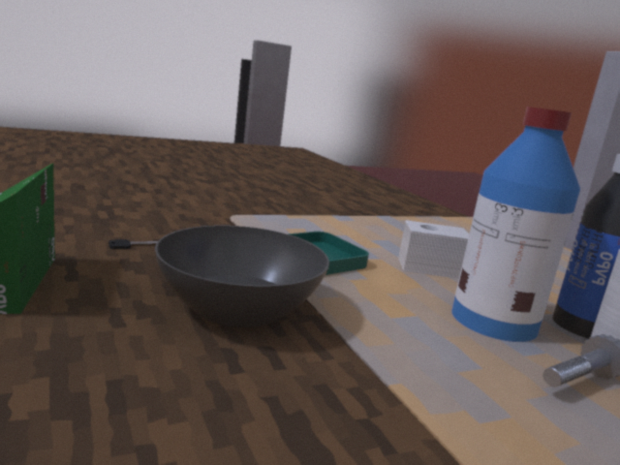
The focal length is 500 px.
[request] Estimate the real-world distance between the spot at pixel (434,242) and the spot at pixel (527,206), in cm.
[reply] 14.2
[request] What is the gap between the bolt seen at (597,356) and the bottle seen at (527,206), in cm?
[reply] 3.6
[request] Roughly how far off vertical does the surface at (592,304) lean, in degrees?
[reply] 0
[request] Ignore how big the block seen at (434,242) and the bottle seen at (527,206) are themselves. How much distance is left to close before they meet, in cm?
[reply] 5.6
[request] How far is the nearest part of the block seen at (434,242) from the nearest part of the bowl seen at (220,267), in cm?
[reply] 12.8
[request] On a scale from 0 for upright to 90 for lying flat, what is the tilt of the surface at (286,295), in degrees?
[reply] 21
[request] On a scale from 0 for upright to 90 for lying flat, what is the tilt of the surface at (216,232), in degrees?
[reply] 14
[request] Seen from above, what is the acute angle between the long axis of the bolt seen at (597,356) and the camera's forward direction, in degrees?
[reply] 54
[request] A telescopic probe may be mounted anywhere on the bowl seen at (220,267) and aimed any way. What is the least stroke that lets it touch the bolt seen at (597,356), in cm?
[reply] 15.0
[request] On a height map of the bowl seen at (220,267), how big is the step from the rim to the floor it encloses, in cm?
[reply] 3.6
